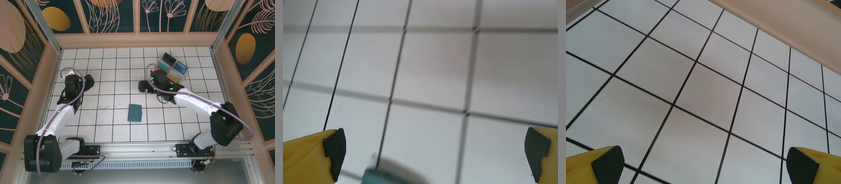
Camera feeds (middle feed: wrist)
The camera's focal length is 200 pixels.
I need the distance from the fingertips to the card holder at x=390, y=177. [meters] 0.167
